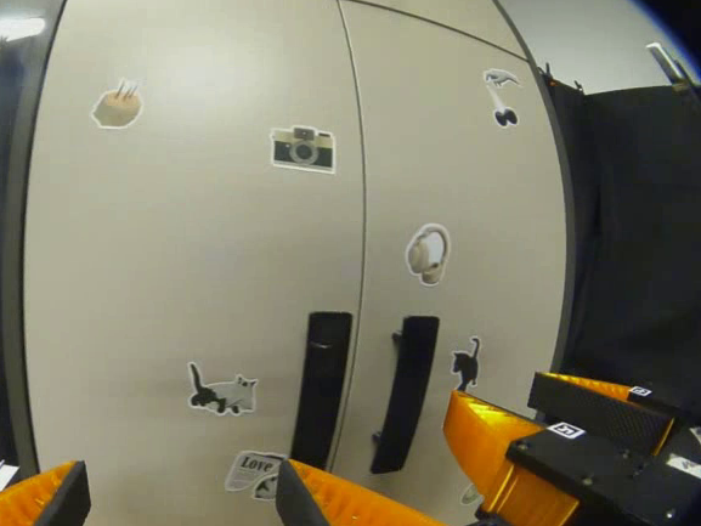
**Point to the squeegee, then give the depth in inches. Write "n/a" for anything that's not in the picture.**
n/a

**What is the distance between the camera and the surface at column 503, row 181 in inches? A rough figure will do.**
The surface at column 503, row 181 sits about 14 in away.

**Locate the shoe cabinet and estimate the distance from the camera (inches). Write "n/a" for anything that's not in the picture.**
column 187, row 339, 10 in

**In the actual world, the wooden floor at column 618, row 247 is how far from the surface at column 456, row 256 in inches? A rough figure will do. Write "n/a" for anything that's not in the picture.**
n/a

